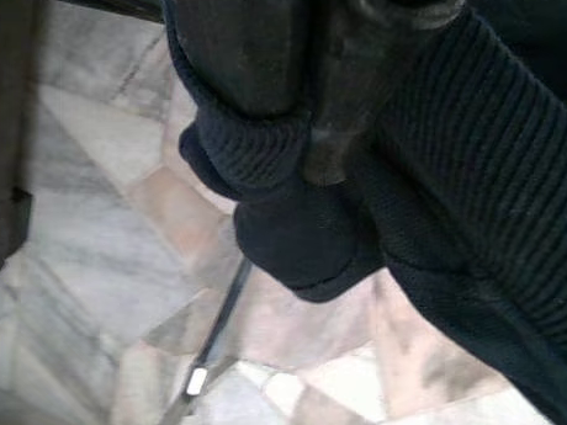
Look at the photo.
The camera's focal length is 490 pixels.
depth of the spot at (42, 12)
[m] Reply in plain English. The spot at (42, 12) is at a depth of 0.80 meters.
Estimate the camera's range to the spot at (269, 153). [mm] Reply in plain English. Along the camera's viewing axis, the spot at (269, 153) is 69 millimeters out.
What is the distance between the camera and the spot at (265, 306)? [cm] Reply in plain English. From the lens, the spot at (265, 306) is about 91 centimeters away.
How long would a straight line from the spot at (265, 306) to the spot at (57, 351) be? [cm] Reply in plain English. The Euclidean distance from the spot at (265, 306) to the spot at (57, 351) measures 50 centimeters.
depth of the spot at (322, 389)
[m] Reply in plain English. In this image, the depth of the spot at (322, 389) is roughly 0.94 meters.
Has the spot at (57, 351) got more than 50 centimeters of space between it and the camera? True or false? true
